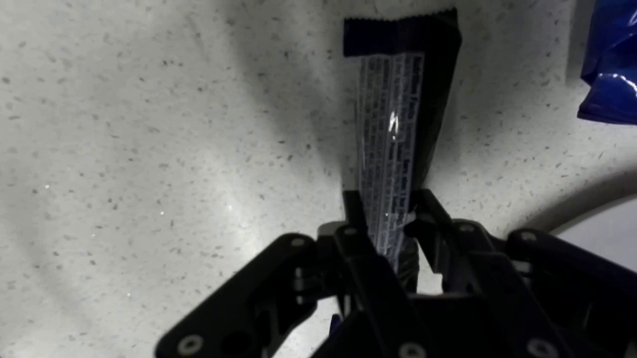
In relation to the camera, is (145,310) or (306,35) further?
(145,310)

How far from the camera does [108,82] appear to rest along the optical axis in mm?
145

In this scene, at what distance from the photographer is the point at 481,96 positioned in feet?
0.54

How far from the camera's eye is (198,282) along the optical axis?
0.19 meters

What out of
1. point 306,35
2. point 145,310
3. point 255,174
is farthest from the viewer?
point 145,310

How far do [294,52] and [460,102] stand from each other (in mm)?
78

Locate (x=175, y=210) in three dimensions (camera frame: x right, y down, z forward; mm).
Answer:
(-68, 16, 170)

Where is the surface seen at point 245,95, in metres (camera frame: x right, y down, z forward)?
(-0.032, -0.034, 0.153)

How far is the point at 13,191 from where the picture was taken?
158 mm

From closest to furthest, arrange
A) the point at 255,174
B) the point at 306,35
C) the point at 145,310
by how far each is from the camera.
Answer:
the point at 306,35
the point at 255,174
the point at 145,310

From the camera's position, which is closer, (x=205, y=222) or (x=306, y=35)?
(x=306, y=35)

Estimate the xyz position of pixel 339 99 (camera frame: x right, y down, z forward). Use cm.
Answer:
(0.8, -3.3, 15.8)

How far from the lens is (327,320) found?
0.681ft

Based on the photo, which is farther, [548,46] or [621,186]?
[621,186]

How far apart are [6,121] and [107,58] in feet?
0.16

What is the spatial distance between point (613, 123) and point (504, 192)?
0.178ft

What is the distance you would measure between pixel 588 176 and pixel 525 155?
0.04 m

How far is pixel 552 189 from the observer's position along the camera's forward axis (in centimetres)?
18.8

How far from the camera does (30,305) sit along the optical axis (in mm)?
181

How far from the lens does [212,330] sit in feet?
0.27

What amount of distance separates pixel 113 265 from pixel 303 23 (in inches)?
5.71

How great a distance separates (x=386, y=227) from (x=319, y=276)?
5.0 centimetres

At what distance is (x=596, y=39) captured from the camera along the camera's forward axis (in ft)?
0.46
